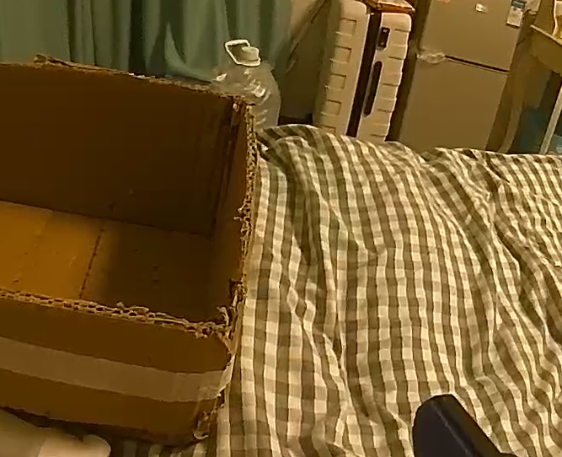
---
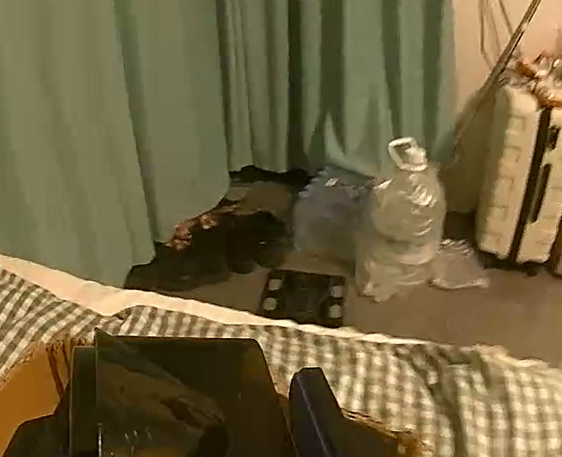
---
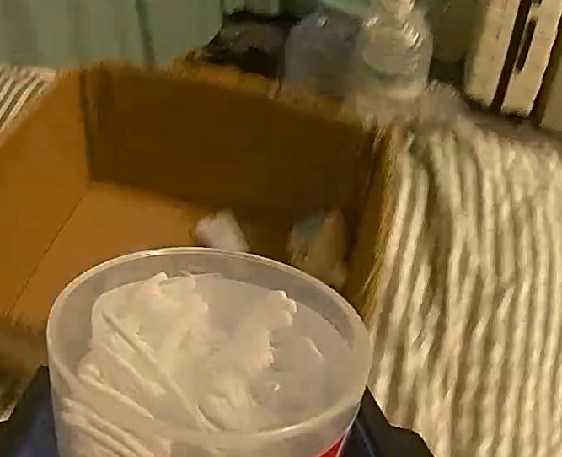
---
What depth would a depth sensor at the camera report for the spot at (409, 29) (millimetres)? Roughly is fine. 1499 millimeters
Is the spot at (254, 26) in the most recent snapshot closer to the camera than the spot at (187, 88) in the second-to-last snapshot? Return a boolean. False
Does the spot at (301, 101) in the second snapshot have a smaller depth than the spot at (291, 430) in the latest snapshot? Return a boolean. False
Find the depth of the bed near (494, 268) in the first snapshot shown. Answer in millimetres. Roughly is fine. 477 millimeters
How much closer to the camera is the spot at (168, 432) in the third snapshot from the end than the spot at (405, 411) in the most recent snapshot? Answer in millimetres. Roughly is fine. 63 millimeters
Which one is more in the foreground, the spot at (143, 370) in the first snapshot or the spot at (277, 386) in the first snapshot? The spot at (143, 370) in the first snapshot
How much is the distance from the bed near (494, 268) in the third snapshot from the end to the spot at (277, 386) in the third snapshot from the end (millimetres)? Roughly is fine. 257 millimeters
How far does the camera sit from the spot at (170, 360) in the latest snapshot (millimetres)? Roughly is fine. 89 millimeters
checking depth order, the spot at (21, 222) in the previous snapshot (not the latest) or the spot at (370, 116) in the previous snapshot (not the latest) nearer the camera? The spot at (21, 222) in the previous snapshot (not the latest)
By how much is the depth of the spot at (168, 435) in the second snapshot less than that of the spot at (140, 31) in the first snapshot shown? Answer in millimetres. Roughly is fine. 2006 millimeters
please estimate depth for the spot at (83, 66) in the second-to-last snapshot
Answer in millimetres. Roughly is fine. 1214 millimeters
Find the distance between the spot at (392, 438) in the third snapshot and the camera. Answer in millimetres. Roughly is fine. 92 millimeters
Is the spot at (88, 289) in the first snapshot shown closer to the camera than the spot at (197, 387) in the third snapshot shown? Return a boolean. False
